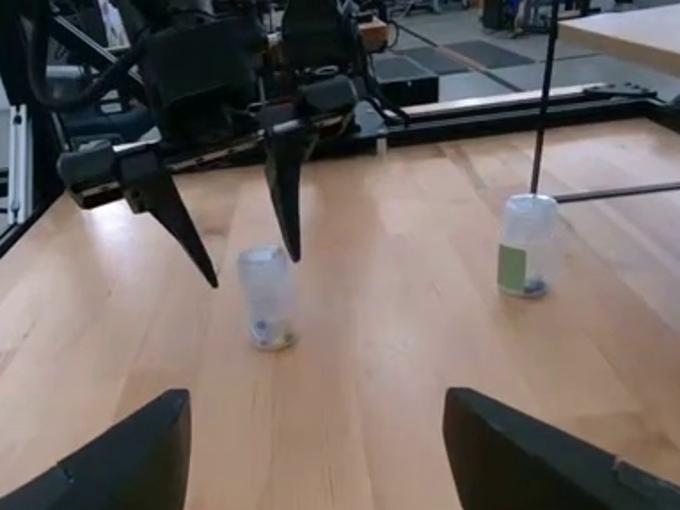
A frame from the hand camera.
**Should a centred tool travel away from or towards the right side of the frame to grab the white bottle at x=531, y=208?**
Towards.

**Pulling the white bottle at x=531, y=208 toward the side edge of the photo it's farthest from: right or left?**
Left.

